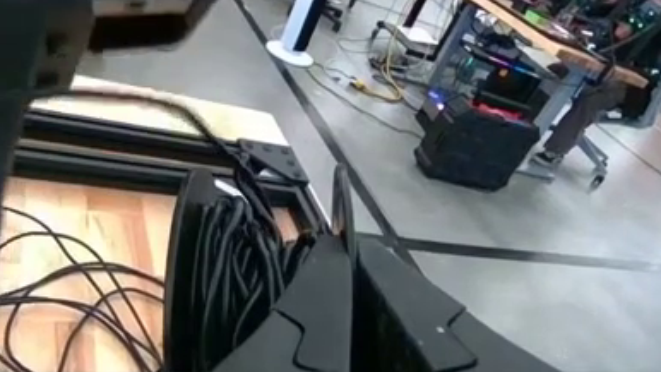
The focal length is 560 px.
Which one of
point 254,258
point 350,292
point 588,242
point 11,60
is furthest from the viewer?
point 588,242

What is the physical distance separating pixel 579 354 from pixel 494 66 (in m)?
1.627

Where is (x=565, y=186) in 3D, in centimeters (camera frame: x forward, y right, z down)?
(344.7, 142.2, -0.2)

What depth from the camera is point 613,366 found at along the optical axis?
81.56 inches

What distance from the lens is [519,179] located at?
323.6 centimetres

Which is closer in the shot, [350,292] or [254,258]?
[350,292]

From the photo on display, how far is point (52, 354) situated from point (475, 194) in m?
2.646

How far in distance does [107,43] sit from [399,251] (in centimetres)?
199.0

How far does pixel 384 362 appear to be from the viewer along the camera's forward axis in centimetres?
7.7

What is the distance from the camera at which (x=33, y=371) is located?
0.962 feet

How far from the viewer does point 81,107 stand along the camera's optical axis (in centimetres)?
51.4

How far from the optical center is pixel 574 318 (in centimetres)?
222.4

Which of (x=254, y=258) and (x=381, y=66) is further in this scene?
(x=381, y=66)

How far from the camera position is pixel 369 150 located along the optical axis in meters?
2.703

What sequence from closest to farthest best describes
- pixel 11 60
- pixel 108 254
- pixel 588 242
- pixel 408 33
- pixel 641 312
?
pixel 11 60 < pixel 108 254 < pixel 641 312 < pixel 588 242 < pixel 408 33

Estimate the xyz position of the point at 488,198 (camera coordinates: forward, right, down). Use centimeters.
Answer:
(283.3, 78.9, 5.8)

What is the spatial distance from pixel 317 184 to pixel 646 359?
56.20 inches

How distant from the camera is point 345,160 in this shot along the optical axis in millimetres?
2514

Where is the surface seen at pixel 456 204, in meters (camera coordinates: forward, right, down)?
(2.613, 0.579, 0.086)

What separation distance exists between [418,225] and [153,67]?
1376mm

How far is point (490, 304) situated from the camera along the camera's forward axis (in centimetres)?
205.8

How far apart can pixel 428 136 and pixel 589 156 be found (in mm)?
1501

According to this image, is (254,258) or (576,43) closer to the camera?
(254,258)
